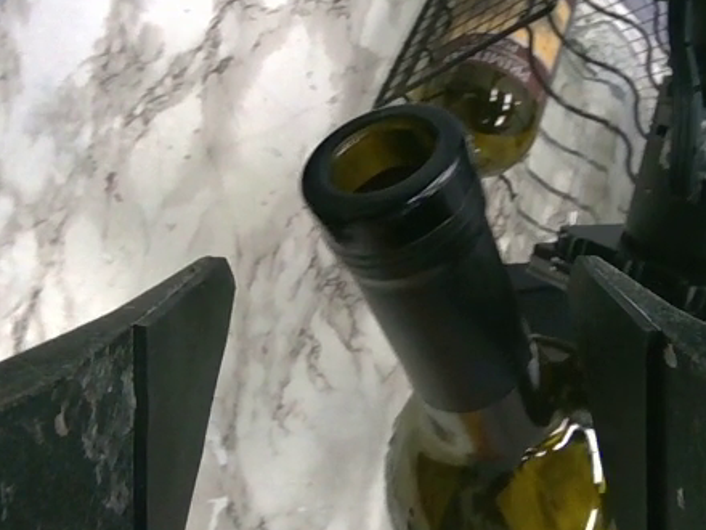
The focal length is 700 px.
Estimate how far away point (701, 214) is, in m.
0.194
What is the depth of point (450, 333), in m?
0.124
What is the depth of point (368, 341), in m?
0.390
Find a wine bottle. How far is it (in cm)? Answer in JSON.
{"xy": [491, 89], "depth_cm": 39.4}
